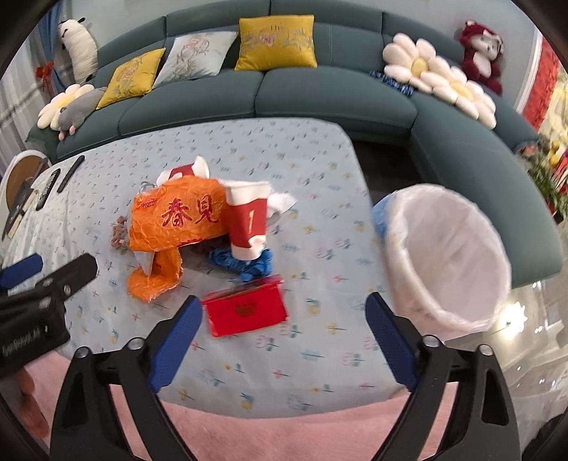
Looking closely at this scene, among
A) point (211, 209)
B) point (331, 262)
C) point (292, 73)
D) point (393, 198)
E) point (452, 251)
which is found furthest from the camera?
point (292, 73)

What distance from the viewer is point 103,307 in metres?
0.227

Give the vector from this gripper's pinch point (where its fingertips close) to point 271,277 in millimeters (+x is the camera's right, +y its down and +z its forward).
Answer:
(-16, 7, 113)

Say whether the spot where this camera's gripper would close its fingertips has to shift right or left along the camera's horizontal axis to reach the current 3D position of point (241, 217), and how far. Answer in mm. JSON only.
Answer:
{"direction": "left", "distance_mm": 45}

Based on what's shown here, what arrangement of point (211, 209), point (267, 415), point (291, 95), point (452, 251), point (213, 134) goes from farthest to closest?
point (291, 95) → point (213, 134) → point (452, 251) → point (211, 209) → point (267, 415)

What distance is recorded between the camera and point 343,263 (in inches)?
10.76

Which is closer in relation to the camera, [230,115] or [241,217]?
[241,217]

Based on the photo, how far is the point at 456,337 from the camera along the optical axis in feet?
0.722

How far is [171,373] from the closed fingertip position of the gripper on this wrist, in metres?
0.079

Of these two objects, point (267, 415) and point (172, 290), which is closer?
point (267, 415)

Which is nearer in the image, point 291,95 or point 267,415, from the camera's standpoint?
point 267,415

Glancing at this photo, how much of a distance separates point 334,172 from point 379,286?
21.1 centimetres

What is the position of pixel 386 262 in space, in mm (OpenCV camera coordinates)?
(136, 32, 272)

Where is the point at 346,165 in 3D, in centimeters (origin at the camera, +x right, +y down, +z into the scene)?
(11.2, -13.4, 37.9)

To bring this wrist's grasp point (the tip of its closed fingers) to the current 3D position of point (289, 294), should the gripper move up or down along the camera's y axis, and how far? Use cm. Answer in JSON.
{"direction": "down", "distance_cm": 2.9}

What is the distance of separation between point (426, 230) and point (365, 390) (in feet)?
1.090

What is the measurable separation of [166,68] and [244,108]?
65.1 cm

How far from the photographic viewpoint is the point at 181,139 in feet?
1.453

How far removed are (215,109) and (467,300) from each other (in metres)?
1.005

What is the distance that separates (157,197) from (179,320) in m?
0.187

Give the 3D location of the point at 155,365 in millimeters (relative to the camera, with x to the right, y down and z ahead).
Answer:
(-48, 46, 60)

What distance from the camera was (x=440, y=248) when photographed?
38.2cm

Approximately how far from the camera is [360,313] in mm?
237

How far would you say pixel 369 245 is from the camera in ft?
0.940

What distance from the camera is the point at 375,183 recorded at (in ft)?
3.235

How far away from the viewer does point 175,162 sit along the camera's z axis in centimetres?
39.2

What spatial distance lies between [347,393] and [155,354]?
8.26 inches
